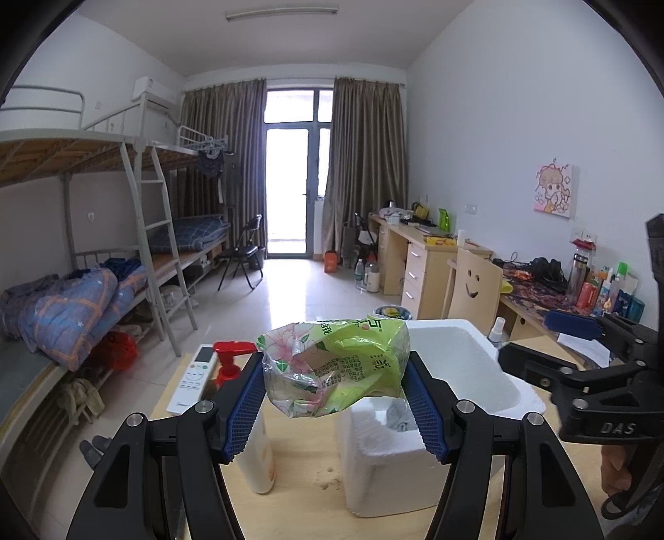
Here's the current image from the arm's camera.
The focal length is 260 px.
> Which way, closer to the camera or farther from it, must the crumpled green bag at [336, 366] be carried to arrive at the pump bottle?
Farther.
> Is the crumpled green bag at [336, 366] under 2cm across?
Nope.
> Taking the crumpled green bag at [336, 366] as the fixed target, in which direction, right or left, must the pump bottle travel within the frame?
Right.
